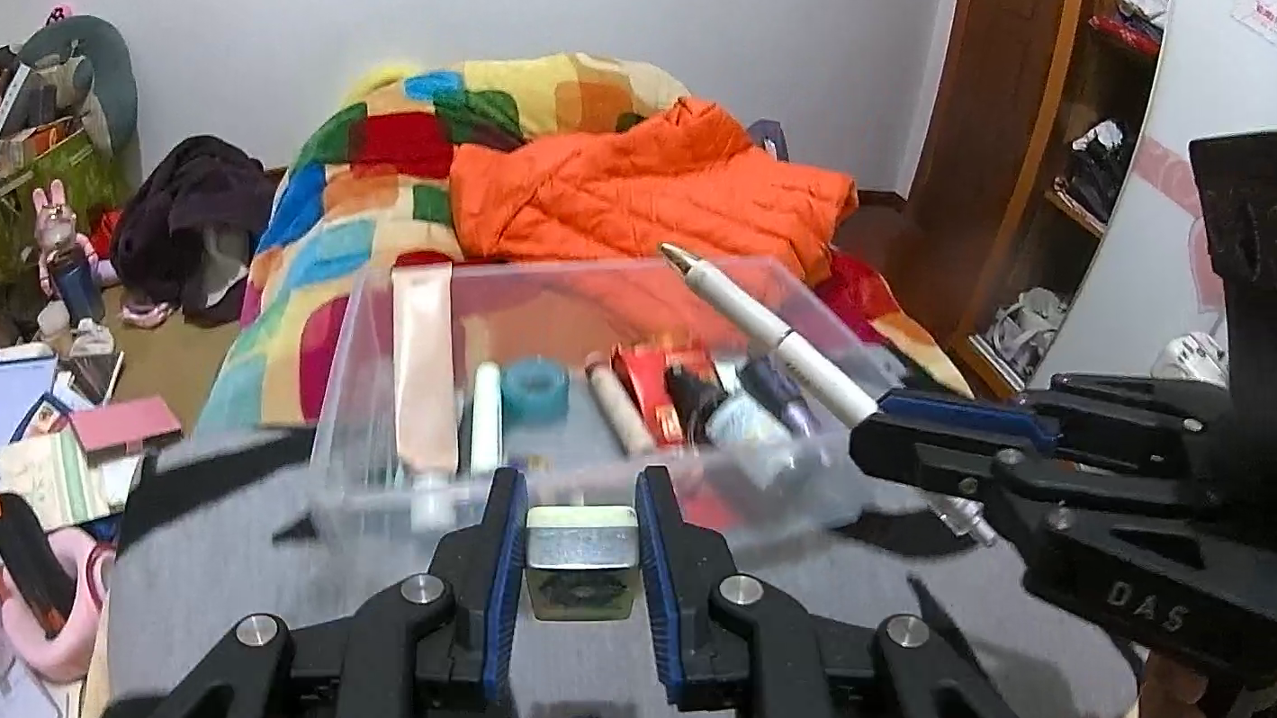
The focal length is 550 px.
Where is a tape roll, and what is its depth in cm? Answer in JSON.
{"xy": [536, 383], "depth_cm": 31.2}
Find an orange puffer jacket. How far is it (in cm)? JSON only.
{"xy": [686, 176], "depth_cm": 67.4}
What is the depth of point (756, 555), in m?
0.239
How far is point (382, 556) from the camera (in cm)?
18.5
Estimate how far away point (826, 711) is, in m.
0.052
